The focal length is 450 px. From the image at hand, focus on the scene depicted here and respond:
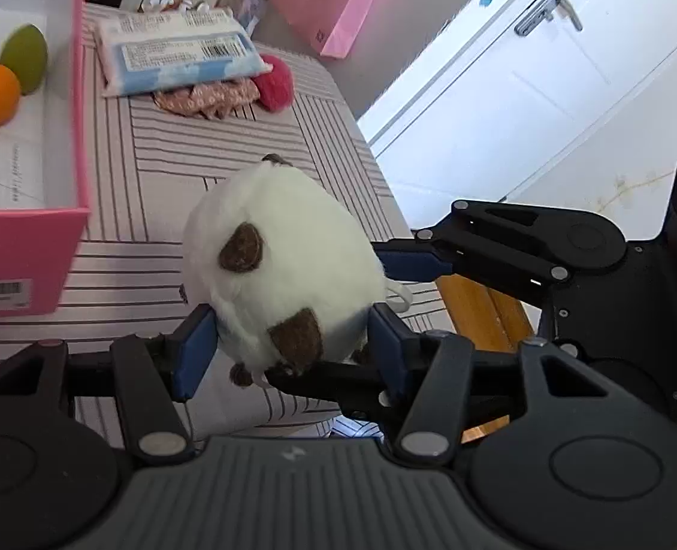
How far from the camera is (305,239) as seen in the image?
0.495 ft

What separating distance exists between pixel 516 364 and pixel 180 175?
288mm

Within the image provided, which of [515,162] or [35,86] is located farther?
[515,162]

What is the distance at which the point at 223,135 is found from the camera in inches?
14.45

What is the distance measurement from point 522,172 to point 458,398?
5.450ft

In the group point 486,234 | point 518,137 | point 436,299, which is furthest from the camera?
point 518,137

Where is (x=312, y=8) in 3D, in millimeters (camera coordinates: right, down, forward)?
(-51, -625, 922)

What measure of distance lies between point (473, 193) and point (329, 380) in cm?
153.8

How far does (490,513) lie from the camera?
4.9 centimetres

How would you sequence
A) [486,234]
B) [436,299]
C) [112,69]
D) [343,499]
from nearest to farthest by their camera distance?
[343,499] < [486,234] < [112,69] < [436,299]

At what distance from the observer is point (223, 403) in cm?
26.0

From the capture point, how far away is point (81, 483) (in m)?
0.047

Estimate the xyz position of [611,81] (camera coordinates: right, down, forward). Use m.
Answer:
(0.919, -0.584, 1.168)

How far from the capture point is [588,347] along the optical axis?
0.142 metres

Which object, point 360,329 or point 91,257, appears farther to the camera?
point 91,257

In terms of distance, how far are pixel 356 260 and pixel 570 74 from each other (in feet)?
4.084

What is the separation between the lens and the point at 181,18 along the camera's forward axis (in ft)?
1.121

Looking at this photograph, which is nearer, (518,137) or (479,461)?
(479,461)

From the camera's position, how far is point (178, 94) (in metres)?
0.334

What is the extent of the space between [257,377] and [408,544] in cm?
12.4

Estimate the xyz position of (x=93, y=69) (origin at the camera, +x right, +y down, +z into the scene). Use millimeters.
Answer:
(-202, -166, 303)

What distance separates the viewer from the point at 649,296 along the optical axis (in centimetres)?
15.1

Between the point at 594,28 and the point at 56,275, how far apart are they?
125.0 centimetres
